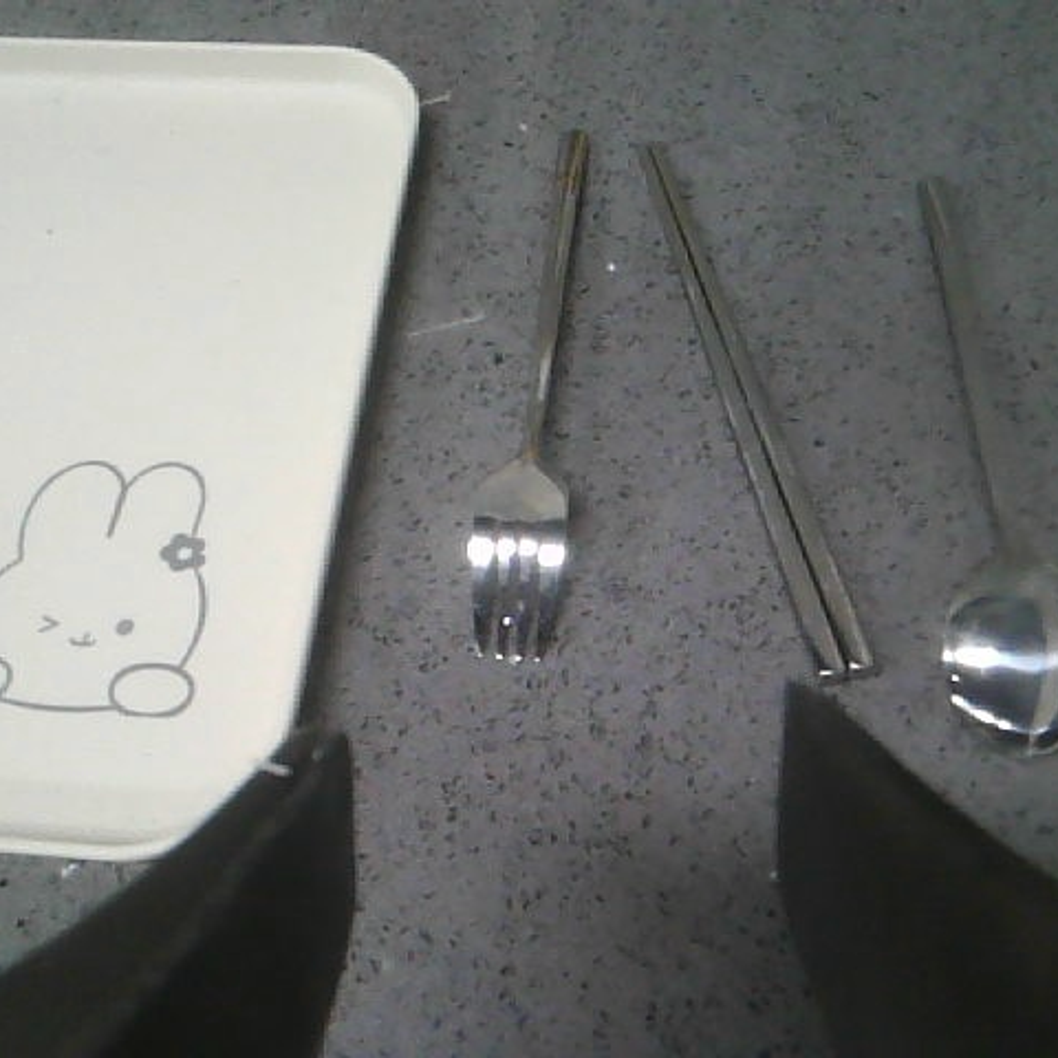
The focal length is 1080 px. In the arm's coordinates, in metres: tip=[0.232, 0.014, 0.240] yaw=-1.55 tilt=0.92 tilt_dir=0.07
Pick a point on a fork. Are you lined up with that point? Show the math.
Fork: pixel (516, 549)
Going straight down, the gripper lands at: (620, 988)
Offset right in the picture ≈ -0.022 m
Offset up in the picture ≈ 0.103 m
Picture right, in the arm's axes = (cos(yaw), sin(yaw)) = (cos(-1.55), sin(-1.55)) = (0.021, -1.000)
Picture up, in the arm's axes = (-sin(yaw), cos(yaw)) = (1.000, 0.021)
Move = offset right × picture right + offset up × picture up = -0.022 × (0.021, -1.000) + 0.103 × (1.000, 0.021) = (0.103, 0.024) m
Target = tip + move = (0.232, 0.014) + (0.103, 0.024) = (0.335, 0.038) m
Length of the move = √(0.103² + 0.024²) = 0.106 m
Lined up (within 0.02 m)? 0.106 ≥ 0.02, so no
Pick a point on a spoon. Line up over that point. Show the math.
Spoon: pixel (1021, 655)
Going straight down, the gripper lands at: (620, 988)
Offset right in the picture ≈ 0.097 m
Offset up in the picture ≈ 0.070 m
Picture right, in the arm's axes = (cos(yaw), sin(yaw)) = (cos(-1.55), sin(-1.55)) = (0.021, -1.000)
Picture up, in the arm's axes = (-sin(yaw), cos(yaw)) = (1.000, 0.021)
Move = offset right × picture right + offset up × picture up = 0.097 × (0.021, -1.000) + 0.070 × (1.000, 0.021) = (0.072, -0.096) m
Target = tip + move = (0.232, 0.014) + (0.072, -0.096) = (0.304, -0.082) m
Length of the move = √(0.072² + (-0.096)²) = 0.120 m
Lined up to begin with (within 0.02 m)? 0.120 ≥ 0.02, so no
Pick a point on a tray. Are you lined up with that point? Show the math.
Tray: pixel (124, 243)
Going straight down, the gripper lands at: (620, 988)
Offset right in the picture ≈ -0.145 m
Offset up in the picture ≈ 0.215 m
Picture right, in the arm's axes = (cos(yaw), sin(yaw)) = (cos(-1.55), sin(-1.55)) = (0.021, -1.000)
Picture up, in the arm's axes = (-sin(yaw), cos(yaw)) = (1.000, 0.021)
Move = offset right × picture right + offset up × picture up = -0.145 × (0.021, -1.000) + 0.215 × (1.000, 0.021) = (0.212, 0.150) m
Target = tip + move = (0.232, 0.014) + (0.212, 0.150) = (0.444, 0.164) m
Length of the move = √(0.212² + 0.150²) = 0.260 m
Lined up (within 0.02 m)? 0.260 ≥ 0.02, so no
